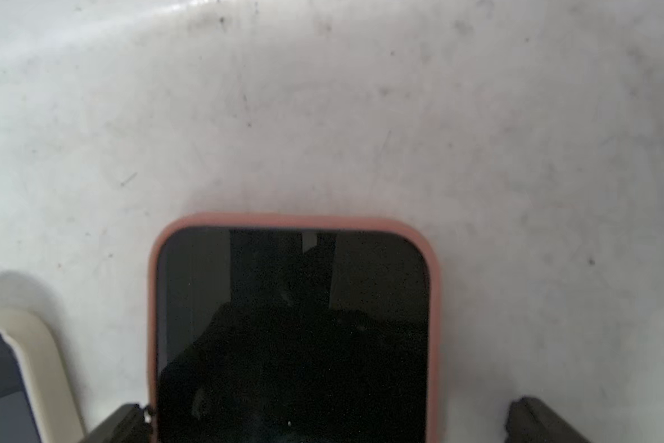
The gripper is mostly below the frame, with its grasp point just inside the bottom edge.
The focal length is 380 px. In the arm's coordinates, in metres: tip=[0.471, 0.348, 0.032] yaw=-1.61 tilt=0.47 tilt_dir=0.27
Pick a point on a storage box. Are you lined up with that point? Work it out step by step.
Storage box: pixel (376, 50)
Where the gripper would land: (328, 423)
Error right in the image ~ 0.012 m
Error up in the image ~ 0.087 m
Image right, in the arm's axes = (cos(yaw), sin(yaw)) = (cos(-1.61), sin(-1.61)) = (-0.039, -0.999)
Image up, in the arm's axes = (-sin(yaw), cos(yaw)) = (0.999, -0.039)
Move = error right * image right + error up * image up = 0.012 * (-0.039, -0.999) + 0.087 * (0.999, -0.039) = (0.086, -0.015) m
Target = tip + move = (0.471, 0.348) + (0.086, -0.015) = (0.557, 0.333) m
Length of the move = sqrt(0.086**2 + (-0.015)**2) = 0.087 m
Lined up (within 0.02 m)? 0.087 >= 0.02, so no
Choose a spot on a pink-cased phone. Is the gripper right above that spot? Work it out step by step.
Pink-cased phone: pixel (292, 343)
Where the gripper would land: (328, 423)
Error right in the image ~ -0.009 m
Error up in the image ~ 0.019 m
Image right, in the arm's axes = (cos(yaw), sin(yaw)) = (cos(-1.61), sin(-1.61)) = (-0.039, -0.999)
Image up, in the arm's axes = (-sin(yaw), cos(yaw)) = (0.999, -0.039)
Move = error right * image right + error up * image up = -0.009 * (-0.039, -0.999) + 0.019 * (0.999, -0.039) = (0.019, 0.008) m
Target = tip + move = (0.471, 0.348) + (0.019, 0.008) = (0.490, 0.356) m
Length of the move = sqrt(0.019**2 + 0.008**2) = 0.021 m
Lined up (within 0.02 m)? 0.021 >= 0.02, so no
